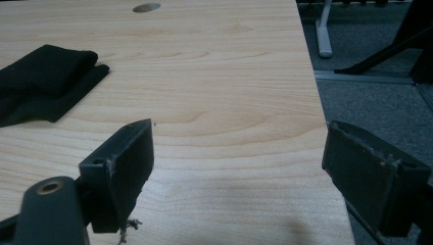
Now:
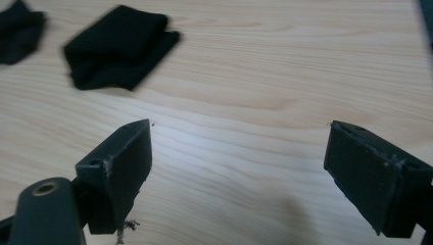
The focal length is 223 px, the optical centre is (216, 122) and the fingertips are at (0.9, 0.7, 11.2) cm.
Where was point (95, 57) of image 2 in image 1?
[14, 93]
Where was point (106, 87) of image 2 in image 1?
[26, 121]
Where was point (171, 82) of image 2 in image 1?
[94, 109]
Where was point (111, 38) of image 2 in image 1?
[32, 74]
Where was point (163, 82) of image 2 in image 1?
[87, 110]
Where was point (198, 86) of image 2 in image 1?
[121, 110]
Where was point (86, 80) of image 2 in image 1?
[4, 116]
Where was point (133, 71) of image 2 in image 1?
[55, 103]
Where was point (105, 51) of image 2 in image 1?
[24, 86]
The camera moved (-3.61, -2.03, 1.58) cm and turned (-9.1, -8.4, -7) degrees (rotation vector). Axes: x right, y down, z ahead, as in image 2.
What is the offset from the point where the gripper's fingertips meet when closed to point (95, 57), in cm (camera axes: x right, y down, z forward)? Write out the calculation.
Match in image 1: (14, 93)
Lens distortion: small
Without the rotation = (14, 93) rotated by (9.1, 8.4, 7) degrees = (67, 40)
Shift in x = 67 - 95 = -28 px
Pixels from centre = 67 - 216 = -149 px
Depth = (focal length * move right - pixels from centre * move ahead) / shift = (223 * (-3.61) - (-149) * 1.58) / (-28) = (-805.03 - (-235.42)) / (-28) = -569.61 / (-28) = 20.3 cm
Right of the camera = (x - centre x) * depth / focal length = (95 - 216) * 20.3 / 223 = -11.0 cm
Down from the camera = (y - centre y) * depth / focal length = (57 - 122) * 20.3 / 223 = -5.9 cm
From the fingertips = (right, down, depth) - fingertips = (-11.0, -5.9, 20.3) - (0.9, 0.7, 11.2) = (-11.9, -6.6, 9.1) cm
Would the fingertips close on that exact spot? no
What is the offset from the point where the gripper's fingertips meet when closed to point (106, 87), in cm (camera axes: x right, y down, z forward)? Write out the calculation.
Match in image 1: (26, 121)
Lens distortion: small
Without the rotation = (26, 121) rotated by (9.1, 8.4, 7) degrees = (77, 68)
Shift in x = 77 - 106 = -29 px
Pixels from centre = 77 - 216 = -139 px
Depth = (focal length * move right - pixels from centre * move ahead) / shift = (223 * (-3.61) - (-139) * 1.58) / (-29) = (-805.03 - (-219.62)) / (-29) = -585.41 / (-29) = 20.2 cm
Right of the camera = (x - centre x) * depth / focal length = (106 - 216) * 20.2 / 223 = -10.0 cm
Down from the camera = (y - centre y) * depth / focal length = (87 - 122) * 20.2 / 223 = -3.2 cm
From the fingertips = (right, down, depth) - fingertips = (-10.0, -3.2, 20.2) - (0.9, 0.7, 11.2) = (-10.9, -3.9, 9.0) cm
Would the fingertips close on that exact spot? no
